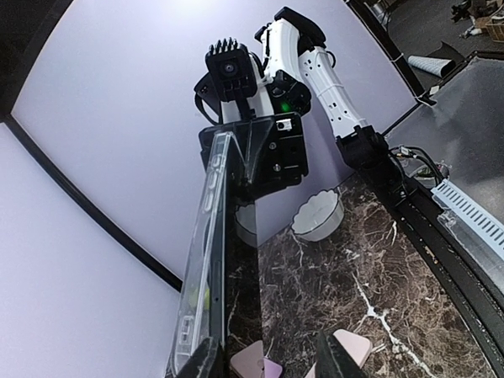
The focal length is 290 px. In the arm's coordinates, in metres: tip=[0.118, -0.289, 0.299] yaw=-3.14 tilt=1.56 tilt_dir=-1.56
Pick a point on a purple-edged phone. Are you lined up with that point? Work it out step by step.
Purple-edged phone: pixel (272, 375)
Going straight down, the gripper lands: below the picture
Offset right in the picture ≈ -0.240 m
Offset up in the picture ≈ 0.202 m
Picture right, in the arm's axes = (cos(yaw), sin(yaw)) = (cos(-3.14), sin(-3.14)) = (-1.000, -0.002)
Picture up, in the arm's axes = (-sin(yaw), cos(yaw)) = (0.002, -1.000)
Move = offset right × picture right + offset up × picture up = -0.240 × (-1.000, -0.002) + 0.202 × (0.002, -1.000) = (0.240, -0.202) m
New position = tip + move = (0.118, -0.289) + (0.240, -0.202) = (0.358, -0.491) m
Length of the move = √(0.240² + (-0.202)²) = 0.314 m
Lined up (within 0.02 m)? 0.314 ≥ 0.02, so no
